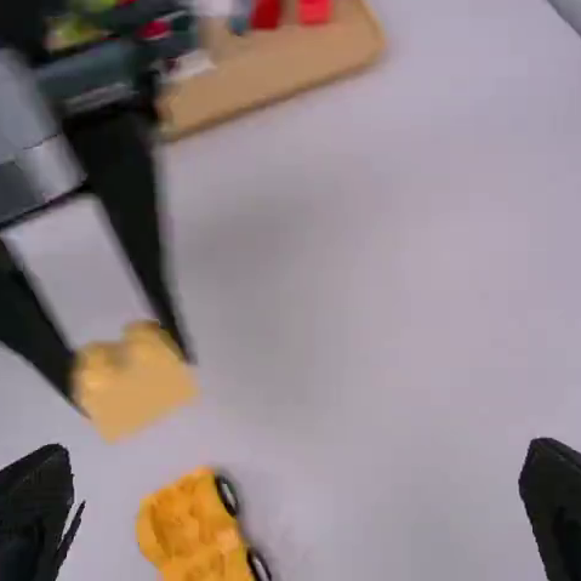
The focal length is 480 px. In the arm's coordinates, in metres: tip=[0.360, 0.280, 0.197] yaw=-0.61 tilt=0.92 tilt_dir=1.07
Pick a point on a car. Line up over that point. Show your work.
Car: at (188, 529)
Spot straight below the gripper: (355, 510)
Gap right in the picture ~ -0.102 m
Gap up in the picture ~ -0.009 m
Picture right, in the arm's axes = (cos(yaw), sin(yaw)) = (cos(-0.61), sin(-0.61)) = (0.820, -0.573)
Picture up, in the arm's axes = (-sin(yaw), cos(yaw)) = (0.573, 0.820)
Move = gap right * picture right + gap up * picture up = -0.102 * (0.820, -0.573) + (-0.009) * (0.573, 0.820) = (-0.089, 0.051) m
Goal = tip + move = (0.360, 0.280) + (-0.089, 0.051) = (0.271, 0.331) m
Length of the move = sqrt((-0.089)**2 + 0.051**2) = 0.103 m
Lined up before the move (within 0.02 m)? 0.103 >= 0.02, so no
